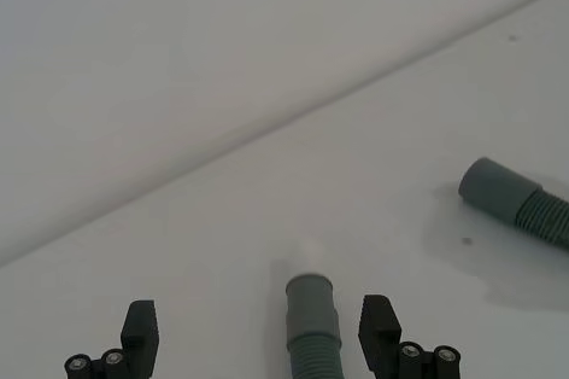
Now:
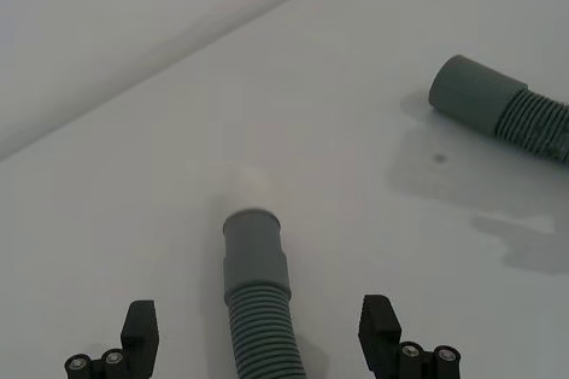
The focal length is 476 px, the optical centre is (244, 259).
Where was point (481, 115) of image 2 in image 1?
[503, 207]
